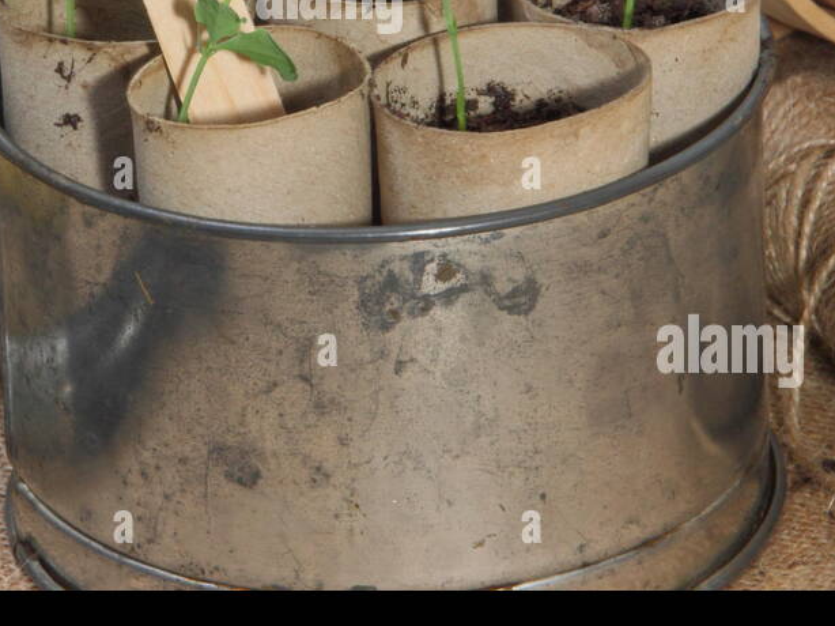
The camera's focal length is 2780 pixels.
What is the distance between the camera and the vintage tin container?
47.0 cm
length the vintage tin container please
13.0 cm
